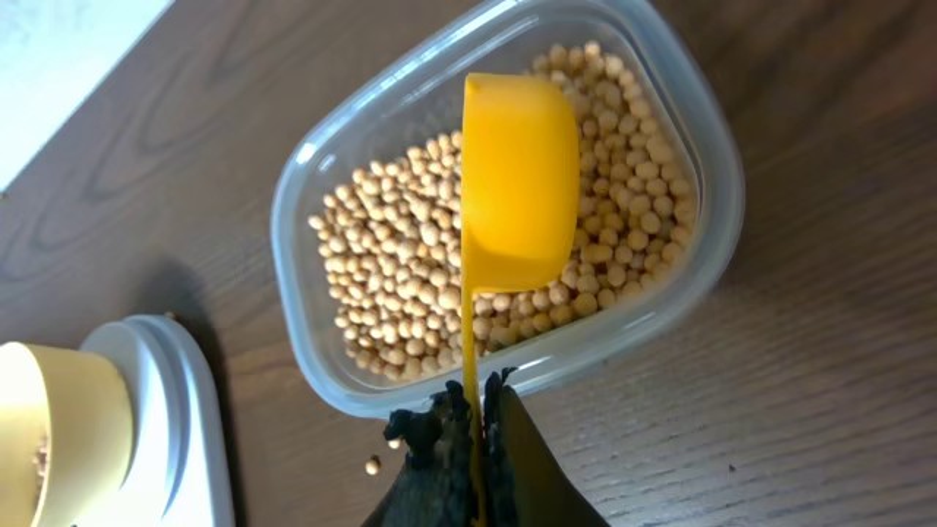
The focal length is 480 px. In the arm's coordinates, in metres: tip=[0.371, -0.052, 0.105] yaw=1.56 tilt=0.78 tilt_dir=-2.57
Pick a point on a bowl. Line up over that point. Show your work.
Bowl: at (404, 107)
Going straight down, the gripper lands at: (601, 396)
Offset right in the picture ≈ -0.052 m
Offset up in the picture ≈ 0.108 m
Picture right, in the arm's axes = (cos(yaw), sin(yaw)) = (cos(1.56), sin(1.56)) = (0.011, 1.000)
Picture up, in the arm's axes = (-sin(yaw), cos(yaw)) = (-1.000, 0.011)
Move = offset right * picture right + offset up * picture up = -0.052 * (0.011, 1.000) + 0.108 * (-1.000, 0.011) = (-0.109, -0.051) m
Target = tip + move = (0.371, -0.052) + (-0.109, -0.051) = (0.262, -0.103) m
Distance to move = sqrt((-0.109)^2 + (-0.051)^2) = 0.120 m
Lined up to begin with (within 0.02 m)? 0.120 >= 0.02, so no
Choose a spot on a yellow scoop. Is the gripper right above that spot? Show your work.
Yellow scoop: at (519, 122)
Going straight down, the gripper lands at: (601, 396)
Offset right in the picture ≈ 0.009 m (measured parallel to the ground, though from here the point appears left of the landing spot)
Offset up in the picture ≈ 0.069 m
Picture right, in the arm's axes = (cos(yaw), sin(yaw)) = (cos(1.56), sin(1.56)) = (0.011, 1.000)
Picture up, in the arm's axes = (-sin(yaw), cos(yaw)) = (-1.000, 0.011)
Move = offset right * picture right + offset up * picture up = 0.009 * (0.011, 1.000) + 0.069 * (-1.000, 0.011) = (-0.069, 0.010) m
Target = tip + move = (0.371, -0.052) + (-0.069, 0.010) = (0.302, -0.042) m
Distance to move = sqrt((-0.069)^2 + 0.010^2) = 0.070 m
Lined up (within 0.02 m)? 0.070 >= 0.02, so no
